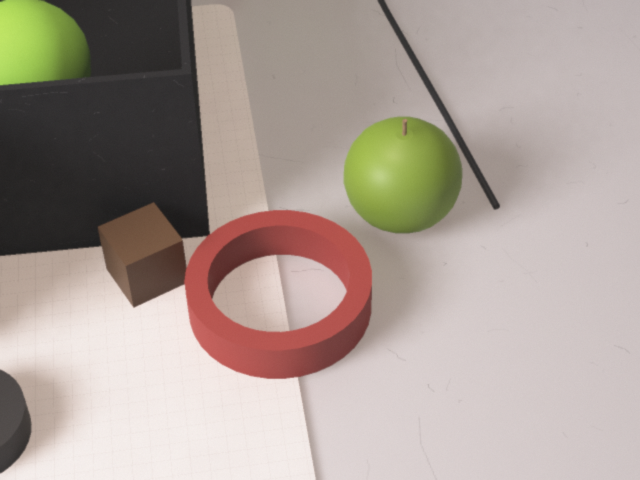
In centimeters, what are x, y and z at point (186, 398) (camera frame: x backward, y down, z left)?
(-66.2, 8.2, 6.9)

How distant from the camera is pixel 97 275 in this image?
722 mm

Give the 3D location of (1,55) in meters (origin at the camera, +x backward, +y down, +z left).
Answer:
(-0.693, -0.100, 0.172)

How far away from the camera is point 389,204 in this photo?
0.705 metres

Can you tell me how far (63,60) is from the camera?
2.311 feet

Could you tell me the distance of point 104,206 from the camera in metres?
0.714

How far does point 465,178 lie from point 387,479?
21.8cm

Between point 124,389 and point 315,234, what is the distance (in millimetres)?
135

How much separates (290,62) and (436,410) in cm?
29.4

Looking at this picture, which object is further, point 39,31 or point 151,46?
point 151,46

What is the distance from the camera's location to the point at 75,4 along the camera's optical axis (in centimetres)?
89.1

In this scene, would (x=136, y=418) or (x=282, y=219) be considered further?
(x=282, y=219)

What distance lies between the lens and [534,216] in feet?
2.463

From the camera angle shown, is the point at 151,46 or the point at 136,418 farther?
the point at 151,46

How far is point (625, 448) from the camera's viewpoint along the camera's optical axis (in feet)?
2.098

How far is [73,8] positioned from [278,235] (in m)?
0.275

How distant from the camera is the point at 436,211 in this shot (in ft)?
2.337
